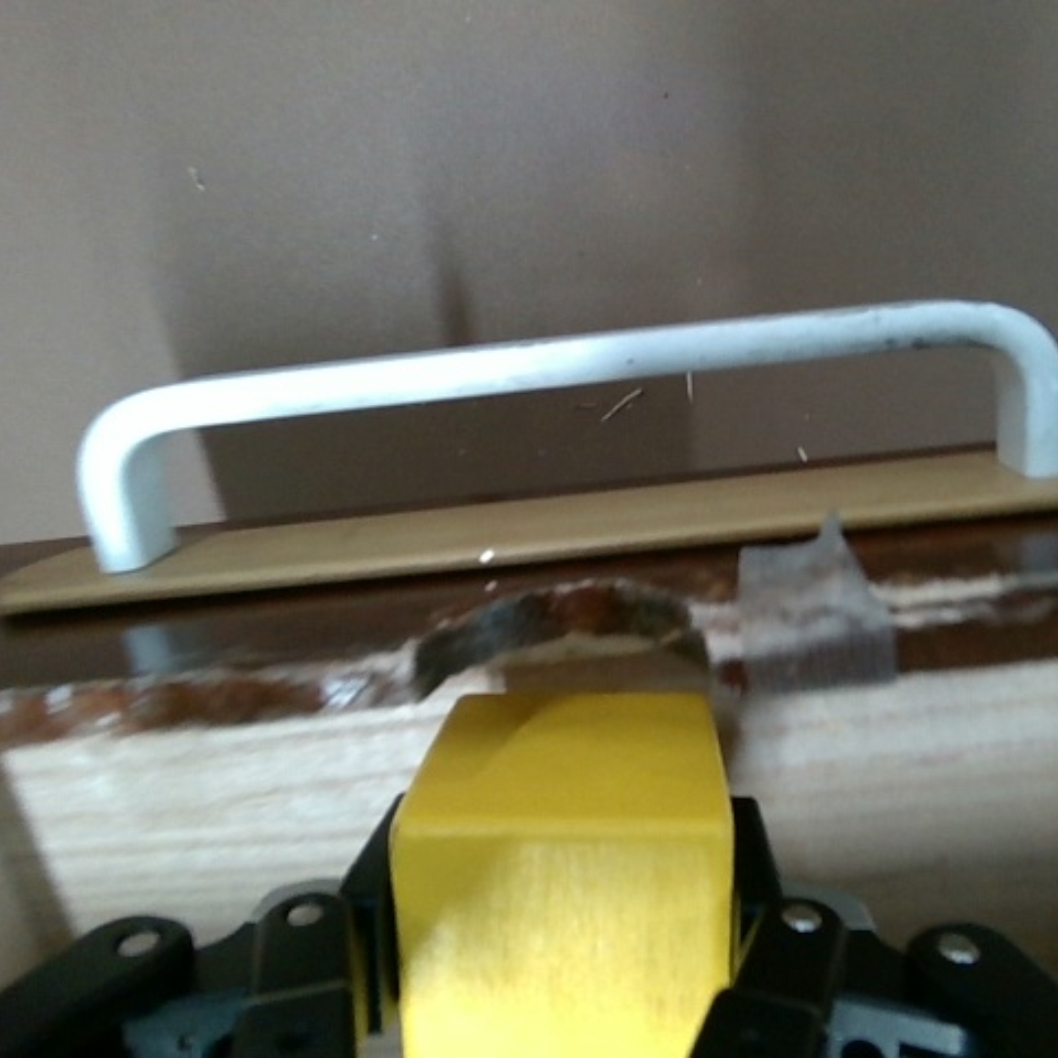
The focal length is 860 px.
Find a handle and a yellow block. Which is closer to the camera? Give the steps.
Handle: pixel (120, 461), depth ≈ 14.7 cm
Yellow block: pixel (560, 847), depth ≈ 11.8 cm
Compare the depths: 11.8 < 14.7
Answer: yellow block
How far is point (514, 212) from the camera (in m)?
0.268
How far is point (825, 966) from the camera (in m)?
0.105
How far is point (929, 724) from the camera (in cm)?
19.4
